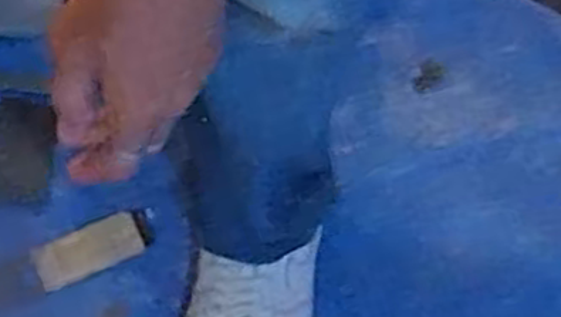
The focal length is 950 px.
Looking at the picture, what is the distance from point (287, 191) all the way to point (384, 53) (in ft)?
0.66

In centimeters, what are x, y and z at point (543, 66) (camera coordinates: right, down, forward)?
(26.7, -9.4, 98.5)

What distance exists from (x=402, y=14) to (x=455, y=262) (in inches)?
11.57

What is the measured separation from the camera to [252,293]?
31.31 inches

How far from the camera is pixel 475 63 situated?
3.272ft

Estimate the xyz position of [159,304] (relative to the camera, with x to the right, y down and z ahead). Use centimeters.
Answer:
(-11.1, 13.5, 87.3)

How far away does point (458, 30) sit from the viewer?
3.354ft

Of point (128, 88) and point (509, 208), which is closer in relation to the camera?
point (128, 88)

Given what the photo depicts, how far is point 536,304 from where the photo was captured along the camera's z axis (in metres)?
0.87

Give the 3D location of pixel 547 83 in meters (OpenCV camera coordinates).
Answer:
(0.268, -0.075, 0.972)

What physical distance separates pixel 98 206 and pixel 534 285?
41.8 centimetres

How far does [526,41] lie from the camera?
1.00 m

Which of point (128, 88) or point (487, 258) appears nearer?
point (128, 88)

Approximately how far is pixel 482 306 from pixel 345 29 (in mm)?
334

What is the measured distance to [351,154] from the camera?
0.96m

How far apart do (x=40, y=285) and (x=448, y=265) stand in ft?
1.26

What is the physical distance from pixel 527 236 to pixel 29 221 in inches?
18.86

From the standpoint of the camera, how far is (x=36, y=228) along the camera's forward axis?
3.043 feet

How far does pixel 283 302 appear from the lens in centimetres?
80.8

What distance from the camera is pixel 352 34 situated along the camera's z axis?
102.5cm
